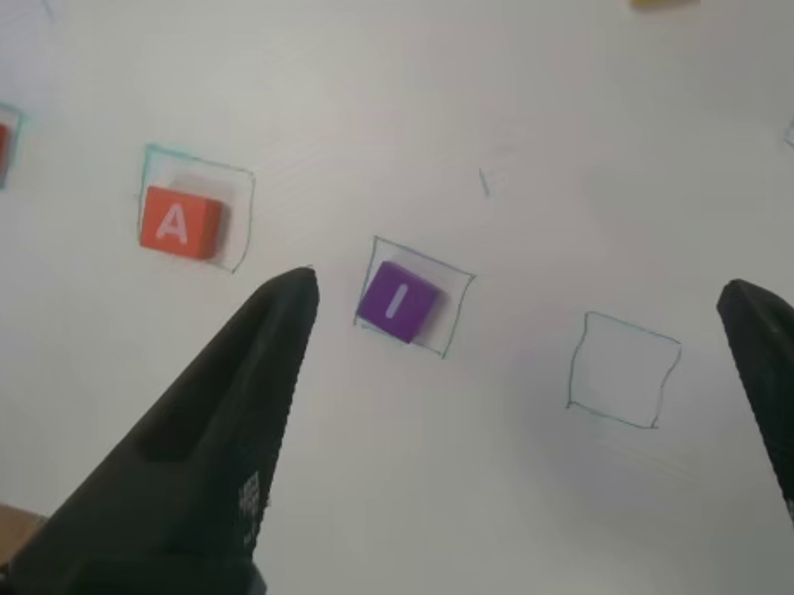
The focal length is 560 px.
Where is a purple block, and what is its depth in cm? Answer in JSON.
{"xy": [400, 300], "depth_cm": 26.6}
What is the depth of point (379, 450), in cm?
29.1
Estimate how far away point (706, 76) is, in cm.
26.4
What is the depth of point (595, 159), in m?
0.27
